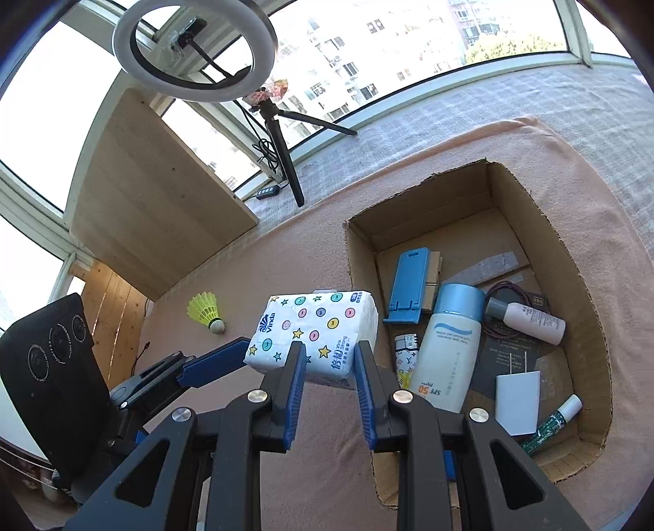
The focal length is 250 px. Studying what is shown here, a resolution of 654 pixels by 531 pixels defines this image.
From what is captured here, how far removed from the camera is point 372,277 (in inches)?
9.92

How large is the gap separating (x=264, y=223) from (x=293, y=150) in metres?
0.19

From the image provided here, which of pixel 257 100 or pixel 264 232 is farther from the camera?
pixel 264 232

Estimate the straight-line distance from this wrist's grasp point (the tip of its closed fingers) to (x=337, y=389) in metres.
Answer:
0.14

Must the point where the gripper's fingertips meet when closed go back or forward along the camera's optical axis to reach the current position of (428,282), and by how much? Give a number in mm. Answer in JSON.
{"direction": "forward", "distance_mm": 89}

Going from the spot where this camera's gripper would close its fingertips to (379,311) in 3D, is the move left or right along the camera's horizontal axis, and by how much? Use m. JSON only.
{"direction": "right", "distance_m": 0.047}

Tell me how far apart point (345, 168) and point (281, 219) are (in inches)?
5.83

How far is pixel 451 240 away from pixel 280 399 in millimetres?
229

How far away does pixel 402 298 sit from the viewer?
0.23 m

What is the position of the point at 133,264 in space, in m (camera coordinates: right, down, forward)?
(-0.576, -0.057, 0.584)

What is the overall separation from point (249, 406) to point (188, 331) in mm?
492

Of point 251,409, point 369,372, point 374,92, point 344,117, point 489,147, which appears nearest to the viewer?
point 251,409

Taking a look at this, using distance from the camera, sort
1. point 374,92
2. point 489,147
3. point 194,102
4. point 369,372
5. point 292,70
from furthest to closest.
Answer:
point 374,92 > point 292,70 > point 194,102 > point 489,147 > point 369,372

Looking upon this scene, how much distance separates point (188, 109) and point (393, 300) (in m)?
0.54

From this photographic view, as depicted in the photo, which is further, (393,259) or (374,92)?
(374,92)

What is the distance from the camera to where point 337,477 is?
0.20 meters

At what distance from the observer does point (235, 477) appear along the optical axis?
0.157 feet

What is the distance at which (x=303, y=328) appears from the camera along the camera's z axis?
13.7 centimetres

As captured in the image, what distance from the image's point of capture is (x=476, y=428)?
6.3 centimetres

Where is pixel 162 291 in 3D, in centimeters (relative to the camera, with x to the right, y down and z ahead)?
(-52.5, 2.6, 67.6)

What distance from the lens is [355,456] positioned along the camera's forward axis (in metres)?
0.20

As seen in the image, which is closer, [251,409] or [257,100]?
[251,409]

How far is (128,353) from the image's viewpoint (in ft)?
2.09

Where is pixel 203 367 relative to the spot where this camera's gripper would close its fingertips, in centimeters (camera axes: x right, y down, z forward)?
(-7.8, 1.5, 0.7)

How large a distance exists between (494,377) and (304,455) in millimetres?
206

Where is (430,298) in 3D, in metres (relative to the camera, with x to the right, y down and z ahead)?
(0.090, 0.013, 0.211)

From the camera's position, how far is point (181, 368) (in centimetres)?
15.1
